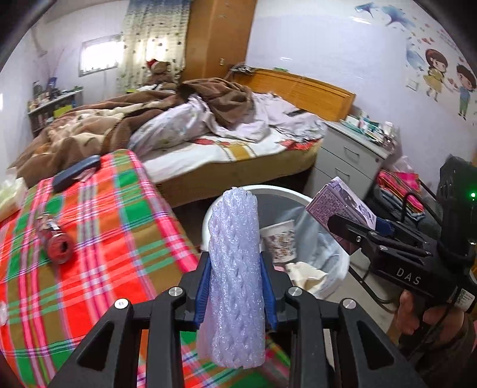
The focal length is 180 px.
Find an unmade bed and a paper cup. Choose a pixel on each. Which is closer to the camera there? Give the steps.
Unmade bed: at (209, 137), depth ≈ 82.0 cm
Paper cup: at (280, 242), depth ≈ 34.3 cm
Comparison: 34.3 < 82.0
Answer: paper cup
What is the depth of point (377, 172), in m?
0.723
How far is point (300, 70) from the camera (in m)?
1.222
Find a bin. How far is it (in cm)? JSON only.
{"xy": [268, 191], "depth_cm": 35.7}
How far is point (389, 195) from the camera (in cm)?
56.8
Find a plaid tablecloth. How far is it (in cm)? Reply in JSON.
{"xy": [119, 227], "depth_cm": 23.9}
